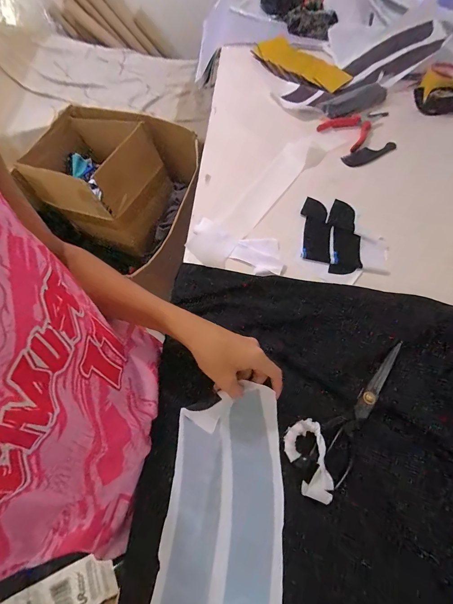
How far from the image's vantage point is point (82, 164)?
106.5 centimetres

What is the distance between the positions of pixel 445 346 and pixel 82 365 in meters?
0.495

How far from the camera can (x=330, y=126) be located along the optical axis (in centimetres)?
69.2

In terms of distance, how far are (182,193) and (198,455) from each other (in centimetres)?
85.1

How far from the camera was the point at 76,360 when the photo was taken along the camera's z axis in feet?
0.842

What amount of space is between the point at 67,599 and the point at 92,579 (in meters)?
0.082

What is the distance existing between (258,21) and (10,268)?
1372mm

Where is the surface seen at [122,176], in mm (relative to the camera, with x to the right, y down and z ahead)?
(-368, -445, 1037)

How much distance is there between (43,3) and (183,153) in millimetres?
1683

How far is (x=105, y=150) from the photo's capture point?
1.054m

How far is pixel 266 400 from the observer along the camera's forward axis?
15.41 inches

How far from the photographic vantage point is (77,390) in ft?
0.847

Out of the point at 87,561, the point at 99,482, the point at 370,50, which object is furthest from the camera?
the point at 87,561

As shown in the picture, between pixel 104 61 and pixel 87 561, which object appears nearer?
pixel 87 561

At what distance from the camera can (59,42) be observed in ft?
5.565

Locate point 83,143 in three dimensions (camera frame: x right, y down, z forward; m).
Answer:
(-0.520, -0.577, 1.063)

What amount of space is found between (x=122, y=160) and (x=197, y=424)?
3.168 feet

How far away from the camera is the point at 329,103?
0.702 metres

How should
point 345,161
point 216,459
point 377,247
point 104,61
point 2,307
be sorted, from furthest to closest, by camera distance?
point 104,61 > point 345,161 > point 377,247 > point 216,459 > point 2,307

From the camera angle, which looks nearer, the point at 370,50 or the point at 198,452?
the point at 198,452

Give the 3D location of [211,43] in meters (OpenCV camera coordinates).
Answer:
(-0.051, -0.874, 0.988)

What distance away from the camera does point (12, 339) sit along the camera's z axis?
189mm

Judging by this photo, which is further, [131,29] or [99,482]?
[131,29]
